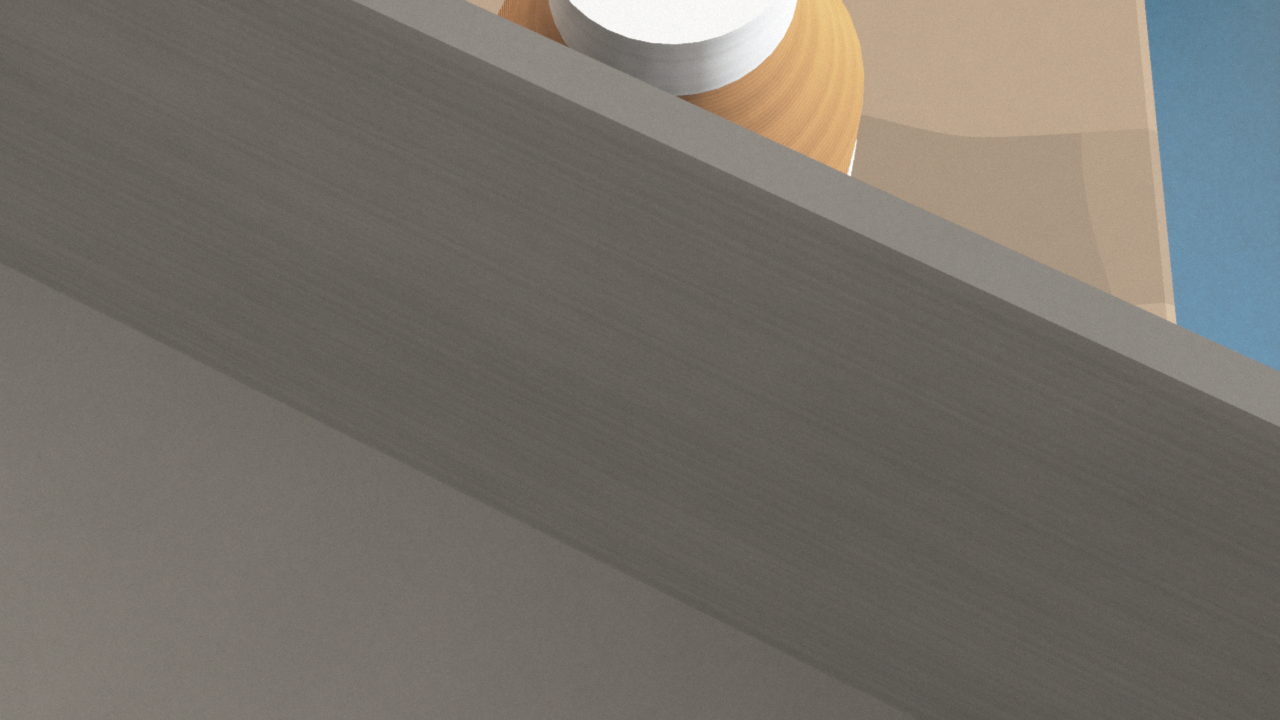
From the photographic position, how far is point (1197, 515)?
208mm

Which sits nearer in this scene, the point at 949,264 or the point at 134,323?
the point at 949,264

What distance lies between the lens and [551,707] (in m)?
0.343

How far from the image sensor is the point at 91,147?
280 millimetres

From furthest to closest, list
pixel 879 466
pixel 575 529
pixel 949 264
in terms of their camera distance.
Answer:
1. pixel 575 529
2. pixel 879 466
3. pixel 949 264

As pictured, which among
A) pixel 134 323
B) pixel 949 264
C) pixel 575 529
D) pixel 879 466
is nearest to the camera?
pixel 949 264

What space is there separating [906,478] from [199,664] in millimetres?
148

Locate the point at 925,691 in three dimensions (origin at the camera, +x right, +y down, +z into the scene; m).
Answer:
(0.042, 0.048, 0.323)

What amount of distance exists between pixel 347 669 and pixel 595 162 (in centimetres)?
16.3

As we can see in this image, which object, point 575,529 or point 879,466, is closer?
point 879,466

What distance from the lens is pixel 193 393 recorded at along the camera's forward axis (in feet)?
1.185

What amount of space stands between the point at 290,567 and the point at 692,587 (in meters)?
0.065

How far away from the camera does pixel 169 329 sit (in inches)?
13.86

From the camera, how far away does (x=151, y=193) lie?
0.286 m

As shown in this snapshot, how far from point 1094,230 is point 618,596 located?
102 mm

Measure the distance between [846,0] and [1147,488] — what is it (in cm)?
19.4

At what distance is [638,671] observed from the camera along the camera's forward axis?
345mm

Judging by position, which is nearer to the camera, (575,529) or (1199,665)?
(1199,665)

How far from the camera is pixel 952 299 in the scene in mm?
191

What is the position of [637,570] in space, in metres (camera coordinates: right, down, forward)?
(0.000, 0.033, 0.344)

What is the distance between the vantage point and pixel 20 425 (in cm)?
36.0

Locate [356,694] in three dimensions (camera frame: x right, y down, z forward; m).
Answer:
(-0.044, 0.052, 0.344)

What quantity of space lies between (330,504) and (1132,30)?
0.525 feet
